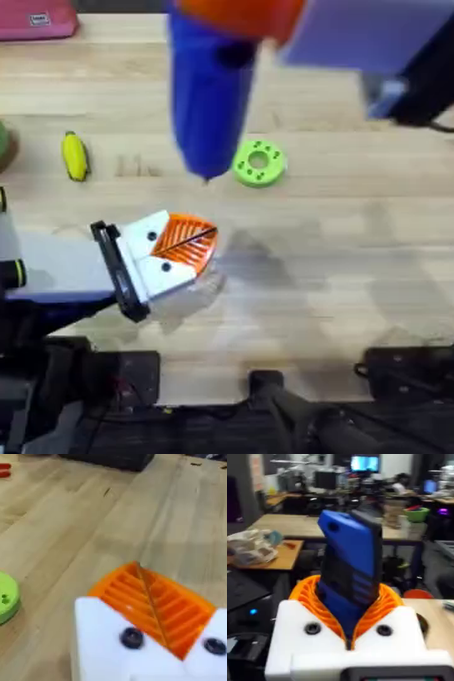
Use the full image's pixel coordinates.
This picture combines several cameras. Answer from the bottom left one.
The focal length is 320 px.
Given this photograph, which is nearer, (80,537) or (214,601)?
(214,601)

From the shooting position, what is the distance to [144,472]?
813 mm

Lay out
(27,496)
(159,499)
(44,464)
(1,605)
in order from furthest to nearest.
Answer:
(44,464)
(159,499)
(27,496)
(1,605)

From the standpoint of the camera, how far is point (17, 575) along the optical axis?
17.23 inches

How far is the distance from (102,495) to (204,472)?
1.013 feet

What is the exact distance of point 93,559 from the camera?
0.491 m

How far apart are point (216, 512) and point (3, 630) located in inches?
19.23

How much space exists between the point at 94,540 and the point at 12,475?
316 mm

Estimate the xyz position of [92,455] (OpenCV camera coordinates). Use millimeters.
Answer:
(-53, -281, 806)

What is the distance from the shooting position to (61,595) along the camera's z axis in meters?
0.418

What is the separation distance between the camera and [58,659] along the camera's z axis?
0.339 meters

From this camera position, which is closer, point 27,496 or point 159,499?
point 27,496

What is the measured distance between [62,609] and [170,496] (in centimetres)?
41.4

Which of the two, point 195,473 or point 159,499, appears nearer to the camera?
point 159,499

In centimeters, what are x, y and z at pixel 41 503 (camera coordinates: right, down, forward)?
(-14.1, -12.6, 61.8)

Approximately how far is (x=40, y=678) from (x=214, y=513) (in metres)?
0.487

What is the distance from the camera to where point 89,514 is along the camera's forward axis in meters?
0.603

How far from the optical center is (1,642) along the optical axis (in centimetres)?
34.4

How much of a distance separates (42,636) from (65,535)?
22.0 cm

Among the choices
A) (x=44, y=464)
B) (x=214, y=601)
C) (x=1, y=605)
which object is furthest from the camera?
(x=44, y=464)

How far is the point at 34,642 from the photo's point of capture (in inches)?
13.83

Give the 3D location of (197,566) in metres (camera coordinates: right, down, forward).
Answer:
(0.123, -0.002, 0.514)

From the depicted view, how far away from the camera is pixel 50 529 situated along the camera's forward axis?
54.3 cm
